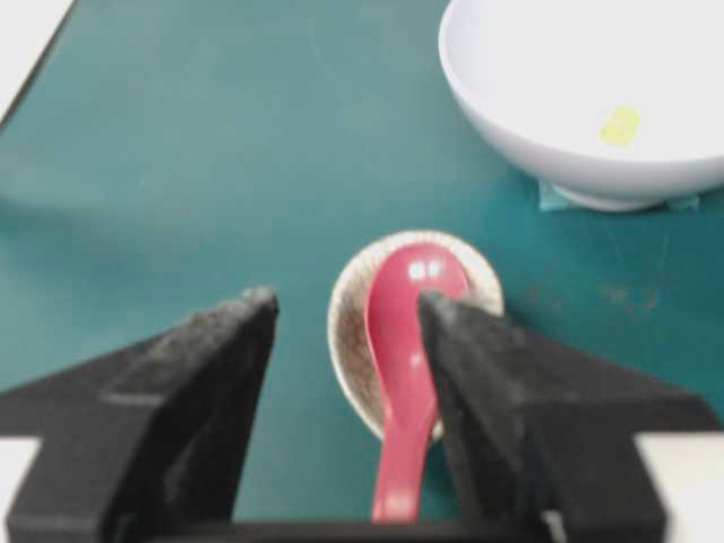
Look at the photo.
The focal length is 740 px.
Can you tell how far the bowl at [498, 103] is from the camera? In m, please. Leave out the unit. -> 0.327
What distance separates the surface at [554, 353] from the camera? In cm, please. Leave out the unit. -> 10.7
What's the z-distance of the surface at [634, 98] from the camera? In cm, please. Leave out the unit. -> 34.3
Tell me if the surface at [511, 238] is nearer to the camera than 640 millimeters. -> Yes
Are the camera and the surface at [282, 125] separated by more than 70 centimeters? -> No
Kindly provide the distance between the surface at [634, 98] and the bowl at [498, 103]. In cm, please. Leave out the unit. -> 6.9
